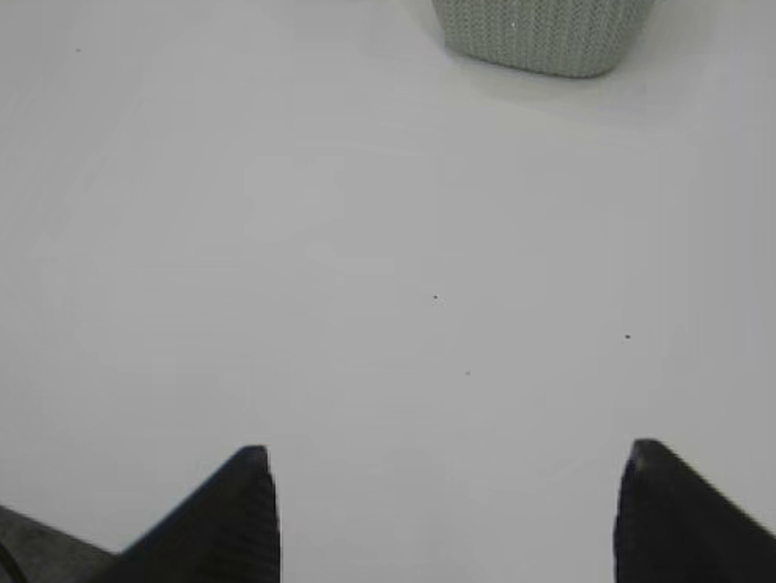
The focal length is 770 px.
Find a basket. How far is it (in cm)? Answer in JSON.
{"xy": [550, 19], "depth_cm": 46.5}
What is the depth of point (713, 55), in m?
0.525
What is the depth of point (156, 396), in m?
0.372
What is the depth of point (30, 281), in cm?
41.1
